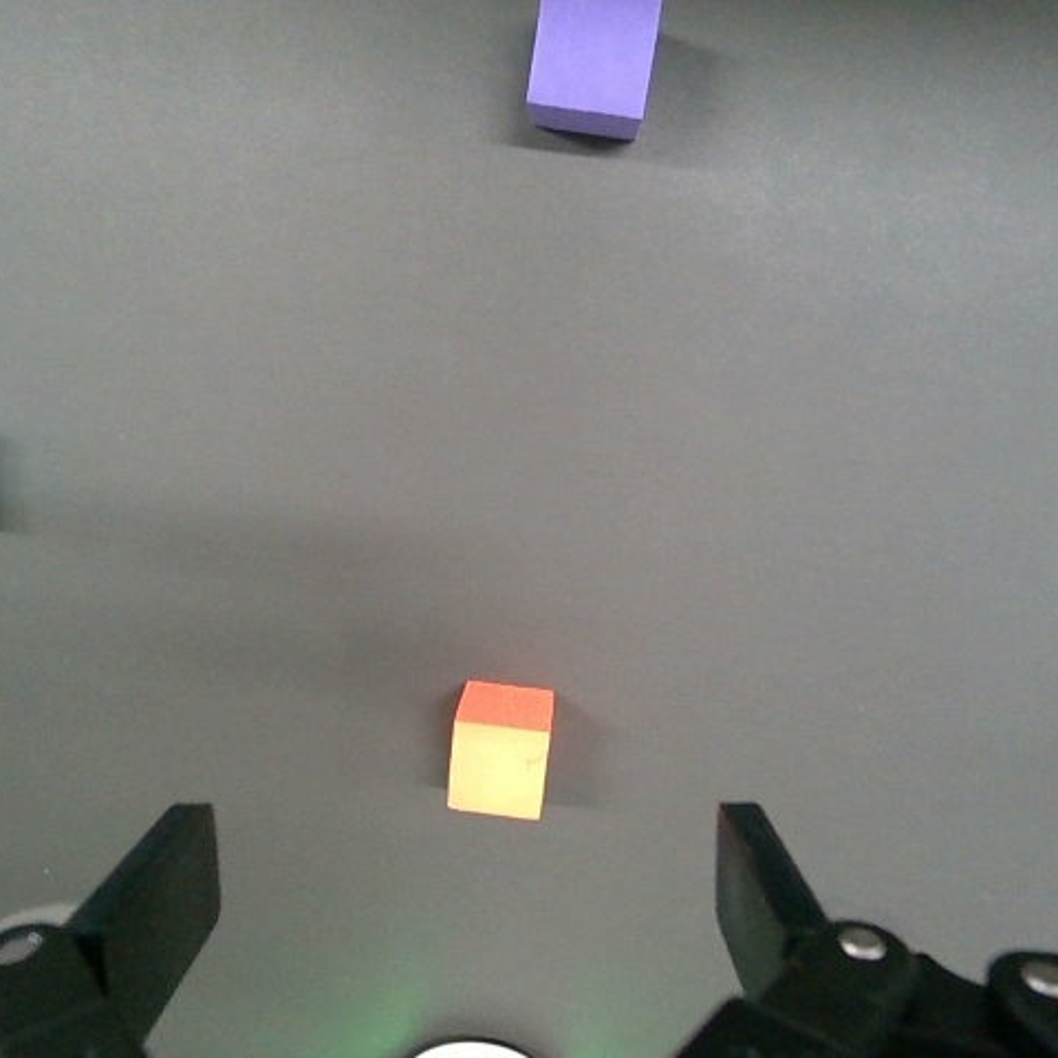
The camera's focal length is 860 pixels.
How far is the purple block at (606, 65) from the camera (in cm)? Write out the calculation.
Real span ≈ 5.9 cm
Edge pixels: (535, 55), (648, 71)
Apparent span = sqrt((648 - 535)^2 + (71 - 55)^2) = 114 px
Depth = focal length * real span / apparent span = 860 * 5.9 / 114 = 44.5 cm
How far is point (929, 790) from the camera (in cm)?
57.2
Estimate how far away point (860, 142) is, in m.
0.484
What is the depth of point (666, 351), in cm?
52.1
